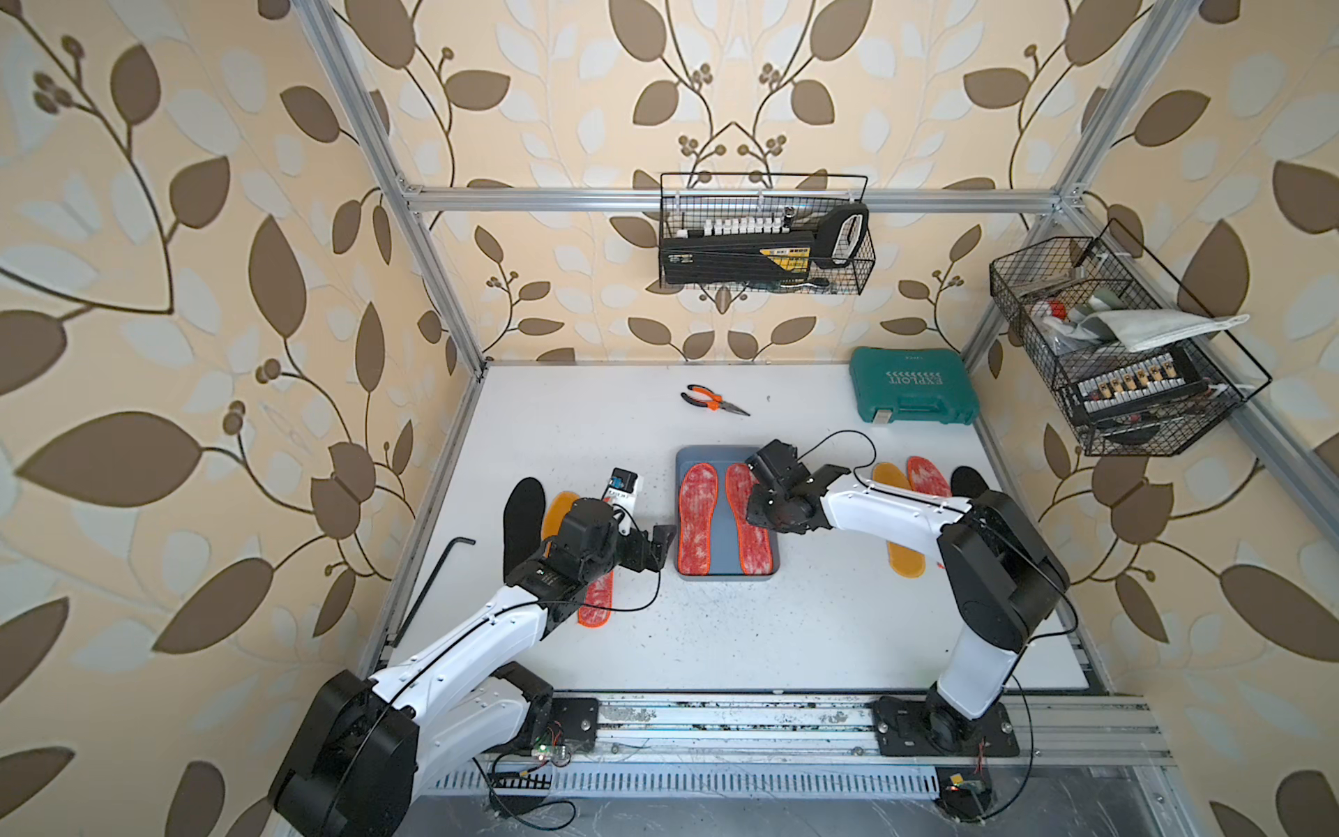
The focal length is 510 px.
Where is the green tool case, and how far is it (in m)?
(890, 384), 1.129 m
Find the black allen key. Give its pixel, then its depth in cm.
(454, 539), 94.6 cm
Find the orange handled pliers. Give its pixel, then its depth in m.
(715, 402), 1.140 m
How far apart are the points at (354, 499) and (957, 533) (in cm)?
87.5
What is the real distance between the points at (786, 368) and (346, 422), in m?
0.885
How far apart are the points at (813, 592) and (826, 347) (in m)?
0.589
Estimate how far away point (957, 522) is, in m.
0.513
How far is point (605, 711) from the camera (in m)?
0.769
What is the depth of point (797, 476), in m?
0.743
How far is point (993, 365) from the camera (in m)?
1.191
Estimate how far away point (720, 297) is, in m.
1.124
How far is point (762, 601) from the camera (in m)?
0.880
